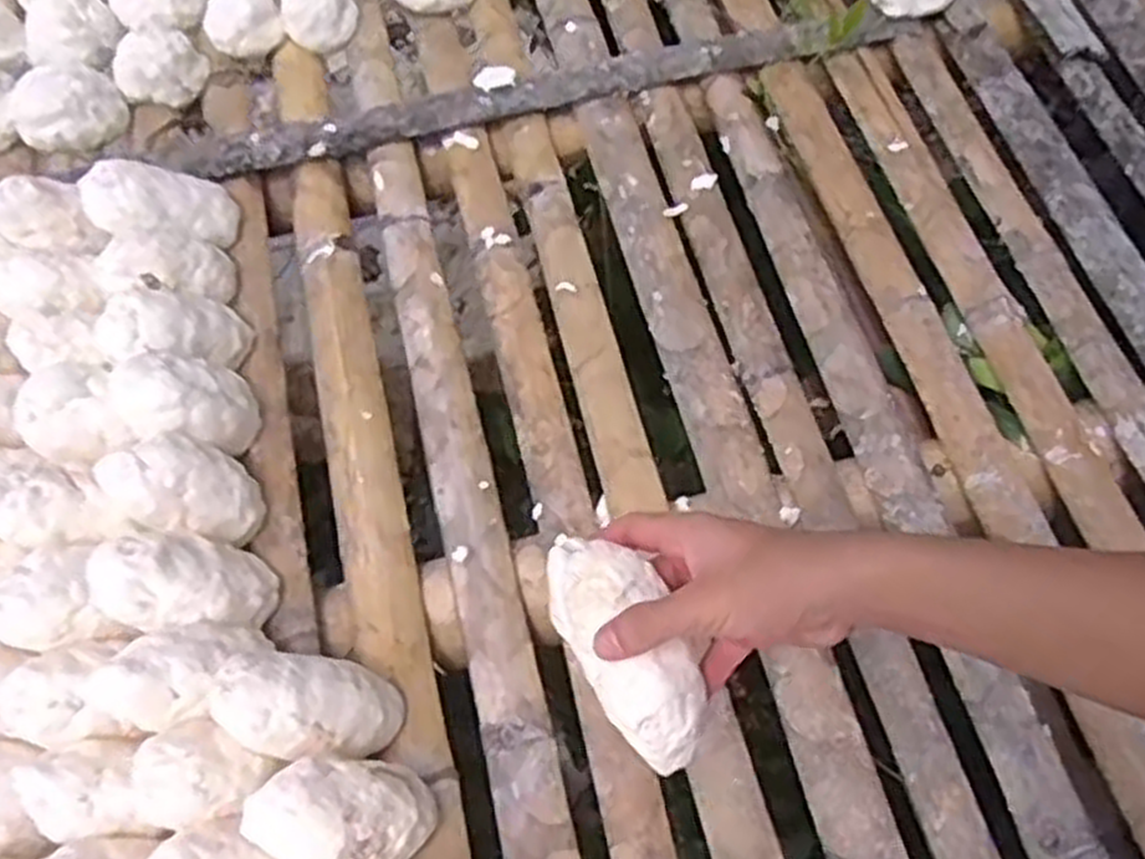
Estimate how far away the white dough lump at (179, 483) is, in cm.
67.8
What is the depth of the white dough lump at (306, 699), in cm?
61.5
